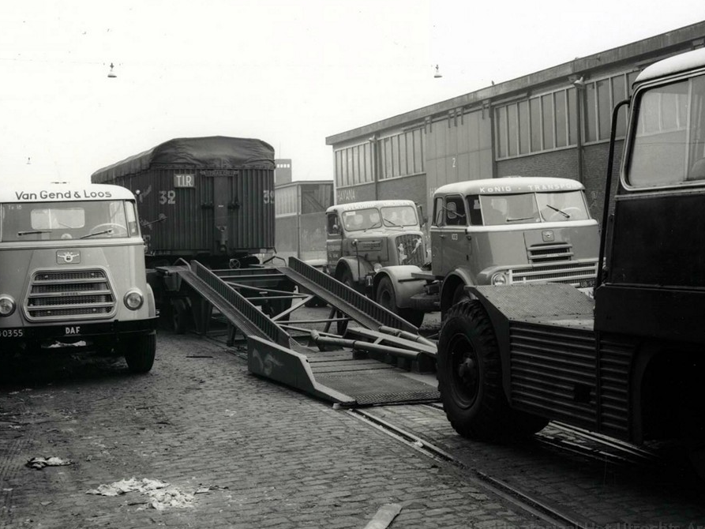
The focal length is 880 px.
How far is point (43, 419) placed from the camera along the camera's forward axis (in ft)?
28.6

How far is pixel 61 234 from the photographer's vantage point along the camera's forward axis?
11.1 metres

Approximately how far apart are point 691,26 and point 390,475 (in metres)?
25.4

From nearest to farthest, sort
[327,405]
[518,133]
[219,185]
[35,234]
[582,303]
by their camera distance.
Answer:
[582,303] → [327,405] → [35,234] → [219,185] → [518,133]

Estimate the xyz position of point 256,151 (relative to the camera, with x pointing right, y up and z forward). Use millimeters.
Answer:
(-1974, 2305, 17953)

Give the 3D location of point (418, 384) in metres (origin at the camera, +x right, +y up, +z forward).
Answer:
(0.73, -1.33, 9.72)

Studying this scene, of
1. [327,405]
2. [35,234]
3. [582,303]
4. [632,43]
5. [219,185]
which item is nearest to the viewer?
[582,303]

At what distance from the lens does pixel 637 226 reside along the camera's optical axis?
544cm

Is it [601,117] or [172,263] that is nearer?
[172,263]

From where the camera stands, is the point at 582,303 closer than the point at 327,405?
Yes

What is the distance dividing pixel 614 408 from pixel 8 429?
5.66 m

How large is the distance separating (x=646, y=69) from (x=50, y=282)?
7.74 metres

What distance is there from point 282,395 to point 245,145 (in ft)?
30.0

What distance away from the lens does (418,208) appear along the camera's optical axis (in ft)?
61.6

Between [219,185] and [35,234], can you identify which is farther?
[219,185]

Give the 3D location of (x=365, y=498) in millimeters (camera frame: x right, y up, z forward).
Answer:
(82, -1515, 5690)

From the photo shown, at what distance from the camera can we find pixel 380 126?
166 ft

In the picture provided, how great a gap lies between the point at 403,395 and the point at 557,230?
14.8 ft

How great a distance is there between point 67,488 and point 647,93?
471 cm

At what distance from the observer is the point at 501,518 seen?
17.1 ft

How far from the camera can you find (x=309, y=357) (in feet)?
38.0

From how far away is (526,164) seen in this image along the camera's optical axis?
123 ft

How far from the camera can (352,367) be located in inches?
428
